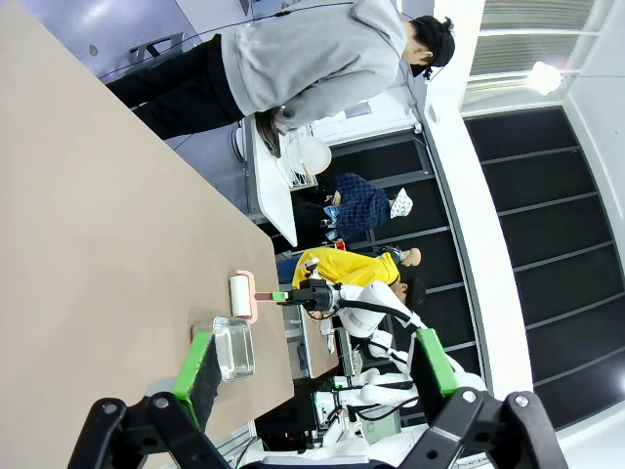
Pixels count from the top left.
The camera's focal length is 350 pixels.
Judging by eye, the spot at pixel (273,180) is 5.5 ft from the camera.
The photo places the roller at pixel (241,296) at a depth of 2.8 ft.
The spot at pixel (429,279) lies at roughly 15.8 ft from the camera.
Taking the spot at pixel (602,123) as the reference, the spot at pixel (382,179) is farther away by 6.5 ft.
In camera coordinates, the spot at pixel (439,192) has a depth of 16.9 ft.
In camera coordinates, the small square steel pan at pixel (232,346) has a depth of 2.4 ft.
Straight-line distance, the spot at pixel (273,180) to the small square steel pan at pixel (232,346): 3.5 ft.
The distance from the camera to the spot at pixel (394,403) is 6.2 ft.
